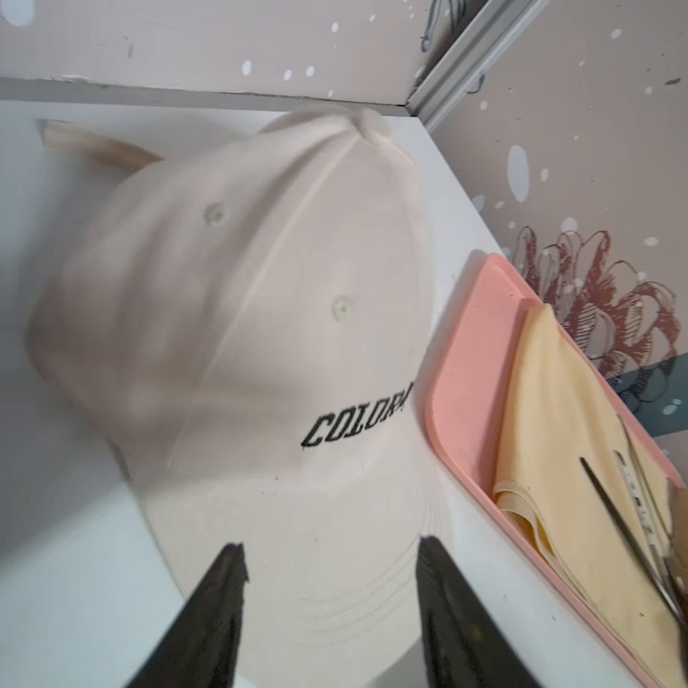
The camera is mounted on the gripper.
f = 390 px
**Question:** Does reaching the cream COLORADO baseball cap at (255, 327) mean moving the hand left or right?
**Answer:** left

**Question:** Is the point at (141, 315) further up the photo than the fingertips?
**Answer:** yes

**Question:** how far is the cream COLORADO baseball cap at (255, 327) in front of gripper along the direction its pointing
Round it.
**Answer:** about 2 in

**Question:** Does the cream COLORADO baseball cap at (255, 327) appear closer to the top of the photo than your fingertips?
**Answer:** yes

